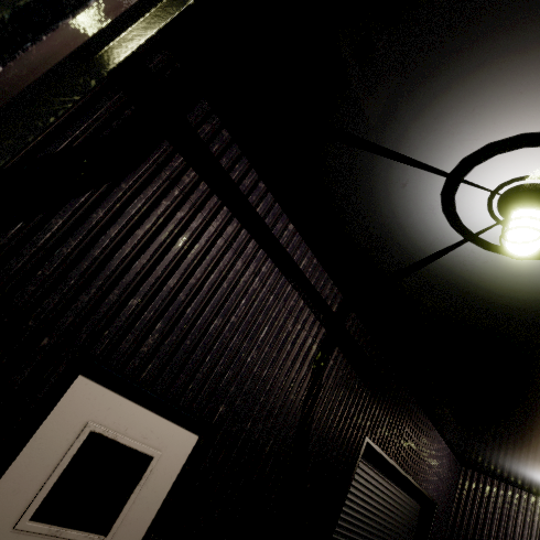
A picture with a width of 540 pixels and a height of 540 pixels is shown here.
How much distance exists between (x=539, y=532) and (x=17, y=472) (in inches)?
455

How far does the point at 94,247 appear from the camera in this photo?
269 cm

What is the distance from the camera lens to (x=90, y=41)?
30.2 inches

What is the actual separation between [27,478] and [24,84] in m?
2.91

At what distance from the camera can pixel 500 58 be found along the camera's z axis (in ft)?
6.46

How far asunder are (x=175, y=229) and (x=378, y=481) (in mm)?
6730

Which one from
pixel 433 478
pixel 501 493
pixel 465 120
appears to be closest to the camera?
pixel 465 120

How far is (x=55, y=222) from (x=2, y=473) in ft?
5.54

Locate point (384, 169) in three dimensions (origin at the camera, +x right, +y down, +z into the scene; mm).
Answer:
(955, -839, 2961)

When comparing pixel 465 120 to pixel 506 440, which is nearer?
pixel 465 120

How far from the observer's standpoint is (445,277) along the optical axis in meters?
3.69

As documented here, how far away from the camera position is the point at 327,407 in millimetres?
5045

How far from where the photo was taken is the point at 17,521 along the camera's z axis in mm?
2494

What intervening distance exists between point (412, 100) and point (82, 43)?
223 cm

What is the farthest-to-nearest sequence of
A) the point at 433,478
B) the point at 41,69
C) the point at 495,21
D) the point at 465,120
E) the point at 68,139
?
1. the point at 433,478
2. the point at 68,139
3. the point at 465,120
4. the point at 495,21
5. the point at 41,69

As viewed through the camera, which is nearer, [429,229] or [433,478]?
[429,229]

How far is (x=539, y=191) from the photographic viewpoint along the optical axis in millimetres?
2449

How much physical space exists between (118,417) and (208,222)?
1.89 m

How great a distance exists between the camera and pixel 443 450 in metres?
8.95

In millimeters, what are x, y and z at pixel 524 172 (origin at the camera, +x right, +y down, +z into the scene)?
(1743, -665, 2410)

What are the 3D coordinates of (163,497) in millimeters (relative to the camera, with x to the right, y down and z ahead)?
(-1012, 2169, 3321)

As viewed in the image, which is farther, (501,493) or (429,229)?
(501,493)

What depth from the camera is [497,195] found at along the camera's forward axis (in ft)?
8.68
